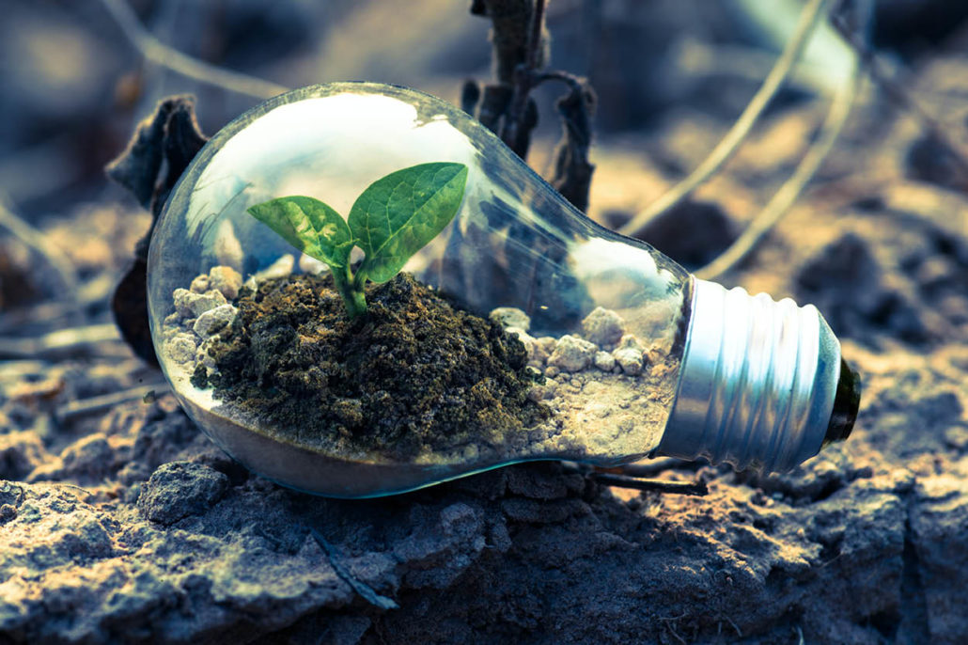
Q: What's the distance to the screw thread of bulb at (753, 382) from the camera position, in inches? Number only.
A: 7.5
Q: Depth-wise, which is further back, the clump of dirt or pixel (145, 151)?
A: pixel (145, 151)
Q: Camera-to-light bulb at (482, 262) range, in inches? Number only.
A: 8.1
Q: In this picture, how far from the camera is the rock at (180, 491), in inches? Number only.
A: 7.7
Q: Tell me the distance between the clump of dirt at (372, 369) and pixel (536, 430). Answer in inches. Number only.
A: 1.1
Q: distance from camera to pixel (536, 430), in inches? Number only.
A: 7.7
